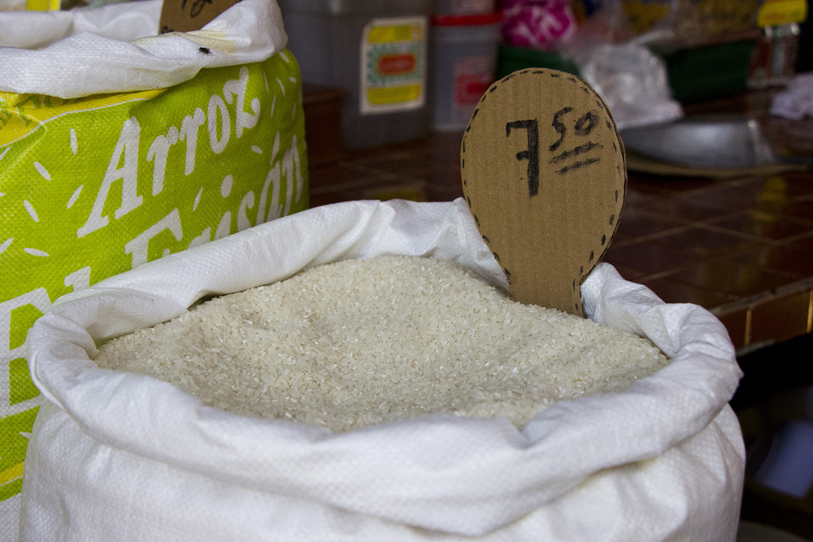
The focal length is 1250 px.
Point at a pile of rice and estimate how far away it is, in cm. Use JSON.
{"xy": [384, 349], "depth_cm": 81.1}
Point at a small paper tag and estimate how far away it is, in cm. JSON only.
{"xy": [543, 183], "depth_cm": 81.6}
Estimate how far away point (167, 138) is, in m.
0.868
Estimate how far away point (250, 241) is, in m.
0.857
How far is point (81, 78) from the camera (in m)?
0.812
